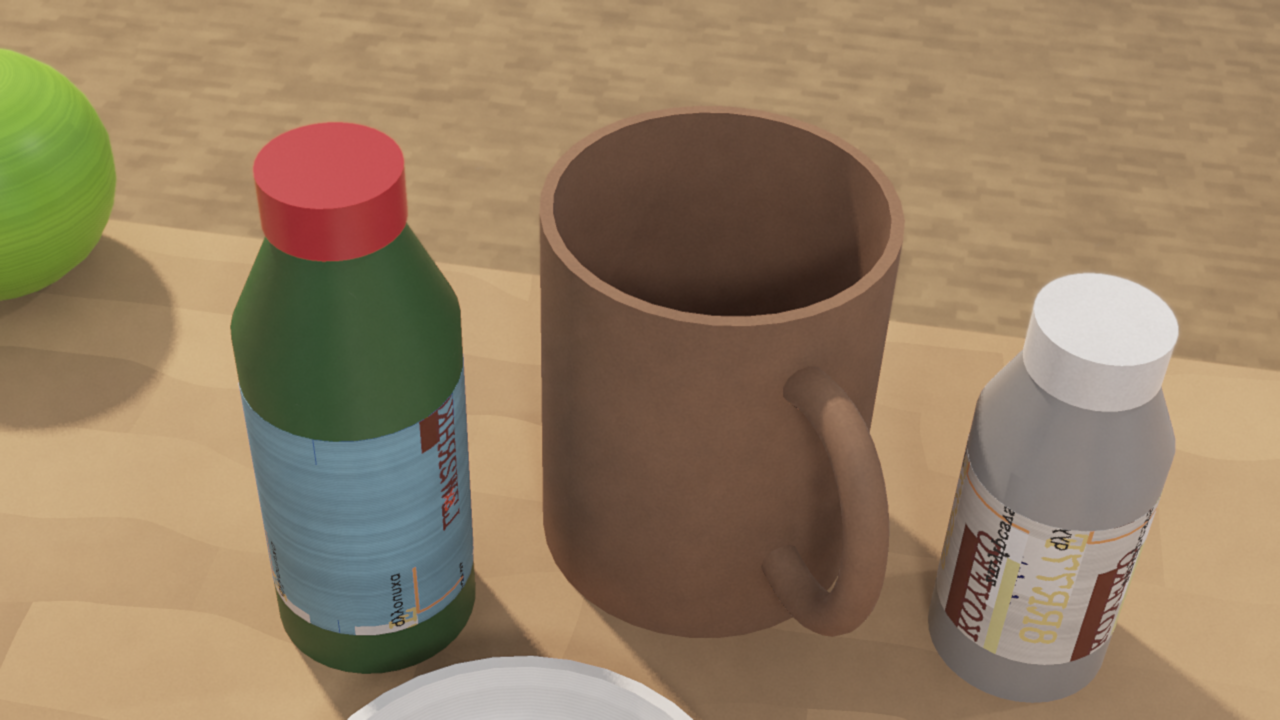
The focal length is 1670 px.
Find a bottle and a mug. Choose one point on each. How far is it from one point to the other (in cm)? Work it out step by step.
Bottle: at (1057, 492), depth ≈ 35.7 cm
Mug: at (716, 405), depth ≈ 36.3 cm
Difference in the image plane ≈ 7.5 cm
Depth difference = 36.3 − 35.7 = 0.6 cm
Straight-line distance = √(difference in the image plane² + depth difference²) = √(7.5² + 0.6²) = 7.5 cm
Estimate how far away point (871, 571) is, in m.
0.35
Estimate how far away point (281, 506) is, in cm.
37.3
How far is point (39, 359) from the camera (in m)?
0.48
